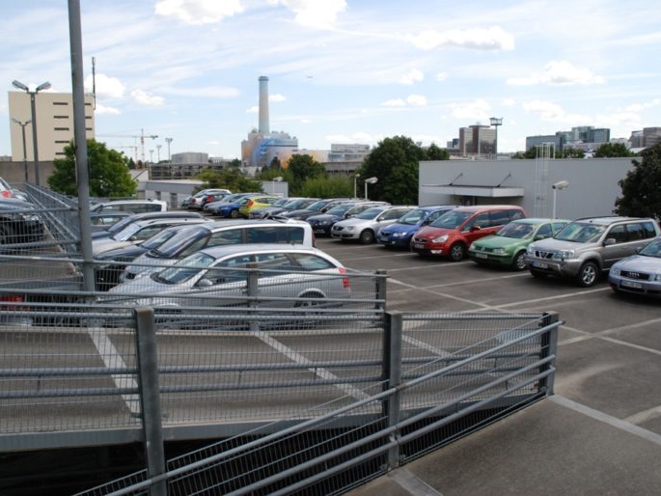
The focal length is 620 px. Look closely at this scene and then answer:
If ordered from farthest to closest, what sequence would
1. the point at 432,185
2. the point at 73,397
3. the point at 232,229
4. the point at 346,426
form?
the point at 432,185
the point at 232,229
the point at 346,426
the point at 73,397

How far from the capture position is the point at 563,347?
10.1m

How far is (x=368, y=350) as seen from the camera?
5.80m

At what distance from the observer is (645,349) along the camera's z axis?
10056 mm

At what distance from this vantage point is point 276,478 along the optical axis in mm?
4730

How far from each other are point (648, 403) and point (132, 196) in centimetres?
4197

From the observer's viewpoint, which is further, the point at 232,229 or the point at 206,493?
the point at 232,229

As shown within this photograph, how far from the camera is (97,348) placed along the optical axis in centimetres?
492

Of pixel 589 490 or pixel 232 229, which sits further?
pixel 232 229

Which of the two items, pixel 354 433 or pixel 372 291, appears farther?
pixel 372 291

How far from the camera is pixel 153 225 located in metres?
17.3

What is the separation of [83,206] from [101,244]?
712 cm

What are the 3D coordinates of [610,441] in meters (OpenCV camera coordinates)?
(2.76, 1.91, 6.16)

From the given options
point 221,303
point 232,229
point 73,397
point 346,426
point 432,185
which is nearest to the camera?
point 73,397

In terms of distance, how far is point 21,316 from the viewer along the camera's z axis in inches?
180

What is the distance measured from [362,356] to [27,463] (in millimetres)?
3340

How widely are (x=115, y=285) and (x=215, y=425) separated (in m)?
5.01

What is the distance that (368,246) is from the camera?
79.5 ft

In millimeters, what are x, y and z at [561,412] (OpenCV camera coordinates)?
(2541, 1814, 6876)

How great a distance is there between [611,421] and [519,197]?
106 ft

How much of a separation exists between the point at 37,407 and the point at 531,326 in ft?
17.2

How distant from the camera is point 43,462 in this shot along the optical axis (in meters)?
5.87

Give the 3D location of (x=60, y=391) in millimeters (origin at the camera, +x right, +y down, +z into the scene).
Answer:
(-2004, 1063, 4535)
